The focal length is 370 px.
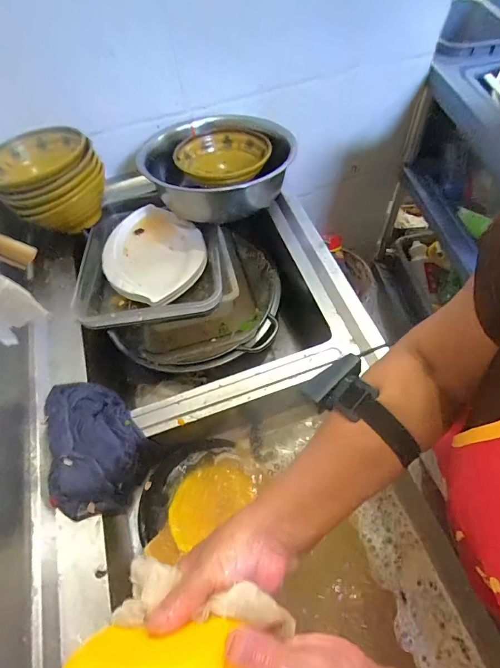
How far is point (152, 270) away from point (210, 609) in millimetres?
566

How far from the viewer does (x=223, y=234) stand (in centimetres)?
76.8

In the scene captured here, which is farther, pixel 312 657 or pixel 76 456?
pixel 76 456

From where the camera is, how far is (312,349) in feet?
1.969

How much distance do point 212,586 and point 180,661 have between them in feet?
0.168

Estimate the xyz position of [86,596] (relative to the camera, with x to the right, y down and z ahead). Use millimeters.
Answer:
(-198, 318, 448)

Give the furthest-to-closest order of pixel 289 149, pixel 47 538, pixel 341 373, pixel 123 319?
pixel 289 149
pixel 123 319
pixel 47 538
pixel 341 373

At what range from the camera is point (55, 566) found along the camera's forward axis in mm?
469

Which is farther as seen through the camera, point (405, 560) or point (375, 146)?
point (375, 146)

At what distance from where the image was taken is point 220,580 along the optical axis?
29.0 cm

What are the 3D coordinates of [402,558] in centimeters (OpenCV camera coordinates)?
(22.9, 33.6, 55.4)

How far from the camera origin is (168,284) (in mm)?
686

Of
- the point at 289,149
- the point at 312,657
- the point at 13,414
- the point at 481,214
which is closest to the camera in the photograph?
the point at 312,657

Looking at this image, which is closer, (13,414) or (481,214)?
(13,414)

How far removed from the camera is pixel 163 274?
2.307 ft

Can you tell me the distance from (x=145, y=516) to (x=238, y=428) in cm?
20.6

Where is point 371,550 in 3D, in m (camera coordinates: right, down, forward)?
(0.183, 0.324, 0.554)

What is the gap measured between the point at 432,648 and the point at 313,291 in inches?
21.33

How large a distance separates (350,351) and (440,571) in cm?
34.2

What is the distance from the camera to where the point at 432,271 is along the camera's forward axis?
1.297 meters

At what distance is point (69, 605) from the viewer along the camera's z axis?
444 millimetres

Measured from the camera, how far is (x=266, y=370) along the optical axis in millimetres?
589

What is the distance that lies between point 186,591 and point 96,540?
0.273 metres
